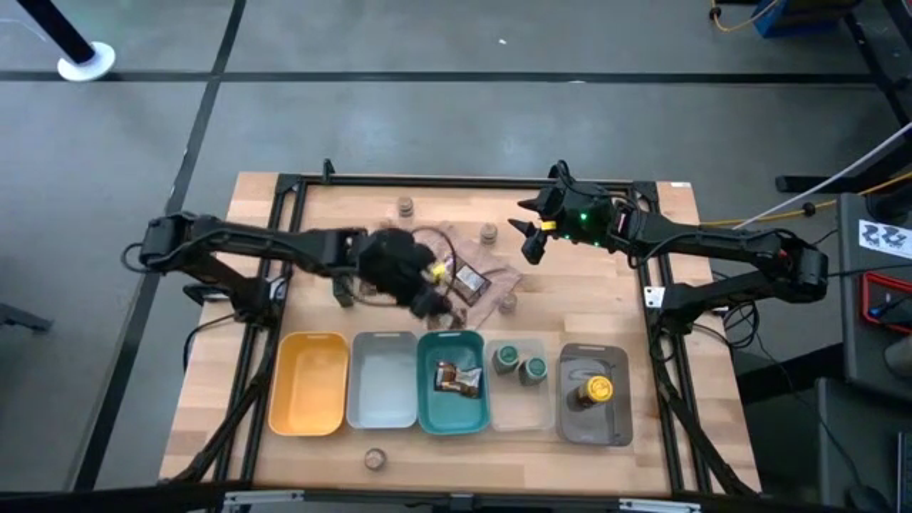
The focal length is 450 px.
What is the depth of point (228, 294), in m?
0.868
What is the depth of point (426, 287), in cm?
76.1
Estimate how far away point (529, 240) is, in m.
0.839
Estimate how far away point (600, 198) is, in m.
0.731
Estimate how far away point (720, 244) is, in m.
0.699
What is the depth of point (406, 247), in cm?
72.9
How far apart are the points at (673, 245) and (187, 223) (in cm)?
78.5
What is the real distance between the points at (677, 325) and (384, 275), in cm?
60.5
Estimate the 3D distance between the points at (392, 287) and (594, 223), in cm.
36.1
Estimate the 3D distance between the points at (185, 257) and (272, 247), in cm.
12.6
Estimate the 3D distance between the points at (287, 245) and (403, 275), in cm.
20.0
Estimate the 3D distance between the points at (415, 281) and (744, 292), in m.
0.569
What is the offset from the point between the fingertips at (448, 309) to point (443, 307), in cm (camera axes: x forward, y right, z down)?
-1.5, -0.8, -0.7
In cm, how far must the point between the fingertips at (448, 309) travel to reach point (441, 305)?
2.6
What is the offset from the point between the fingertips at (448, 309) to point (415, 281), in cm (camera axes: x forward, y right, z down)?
-6.3, -5.7, -5.8
